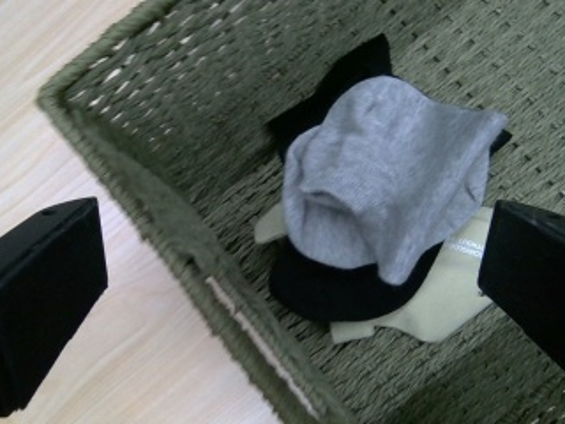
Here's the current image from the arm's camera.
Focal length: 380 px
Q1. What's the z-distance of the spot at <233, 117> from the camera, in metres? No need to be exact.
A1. I'd say 0.25 metres.

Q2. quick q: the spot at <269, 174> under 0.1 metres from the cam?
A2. no

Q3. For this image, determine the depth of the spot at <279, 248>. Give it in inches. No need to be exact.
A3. The spot at <279, 248> sits about 10 inches away.

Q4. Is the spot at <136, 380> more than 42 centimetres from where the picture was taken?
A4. no

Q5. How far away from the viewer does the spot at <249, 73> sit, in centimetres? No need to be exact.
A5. Around 23 centimetres.

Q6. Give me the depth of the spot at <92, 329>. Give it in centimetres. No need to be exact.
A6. Depth: 25 centimetres.

